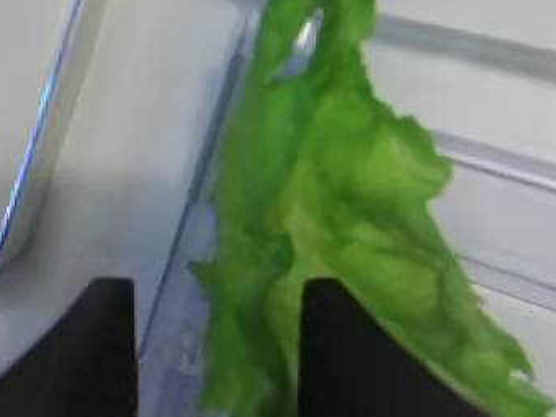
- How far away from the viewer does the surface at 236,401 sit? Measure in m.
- 0.153 metres.
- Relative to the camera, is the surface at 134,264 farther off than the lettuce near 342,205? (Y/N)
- Y.
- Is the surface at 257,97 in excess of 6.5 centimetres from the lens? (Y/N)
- Y.
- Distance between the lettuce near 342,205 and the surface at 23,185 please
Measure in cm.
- 13.1 centimetres.
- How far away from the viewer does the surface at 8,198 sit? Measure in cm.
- 24.7 centimetres.
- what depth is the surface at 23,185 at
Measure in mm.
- 229 millimetres.
